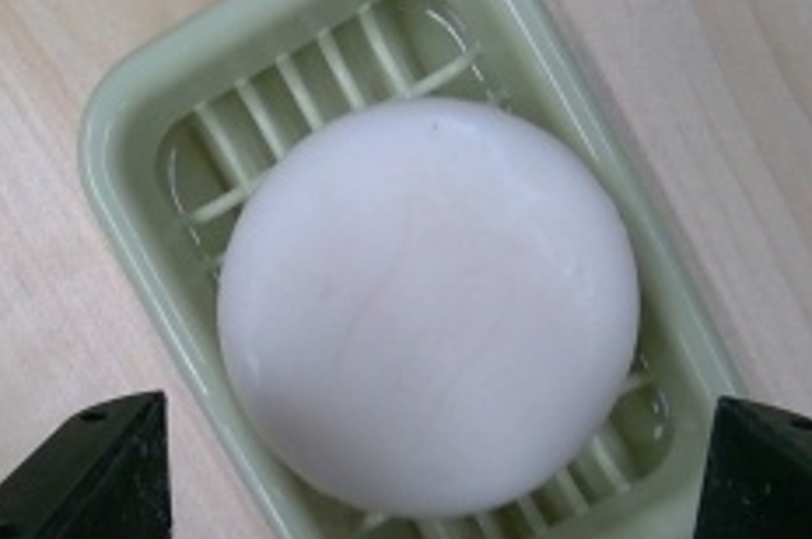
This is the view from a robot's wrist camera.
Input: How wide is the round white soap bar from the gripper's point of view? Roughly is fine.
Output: 63mm
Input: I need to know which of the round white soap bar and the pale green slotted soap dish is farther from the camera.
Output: the pale green slotted soap dish
